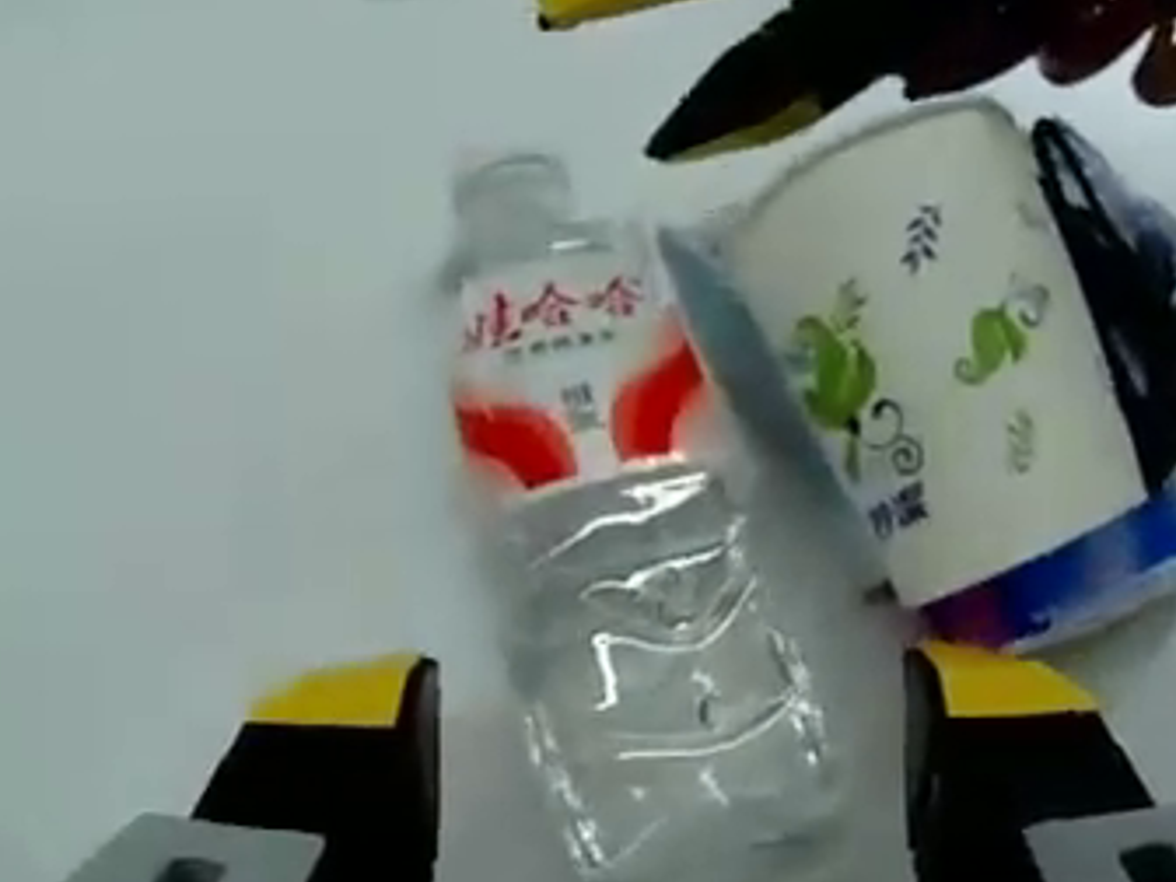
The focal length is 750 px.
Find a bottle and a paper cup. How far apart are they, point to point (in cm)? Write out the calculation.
Bottle: at (670, 712), depth: about 10.4 cm
Paper cup: at (904, 274), depth: about 11.9 cm
Offset across the image: about 7.8 cm
Depth offset = 11.9 - 10.4 = 1.5 cm
Total distance = sqrt(offset across the image^2 + depth offset^2) = sqrt(7.8^2 + 1.5^2) = 7.9 cm
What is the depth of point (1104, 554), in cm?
14.2
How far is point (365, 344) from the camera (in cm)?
19.2
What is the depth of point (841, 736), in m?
0.144
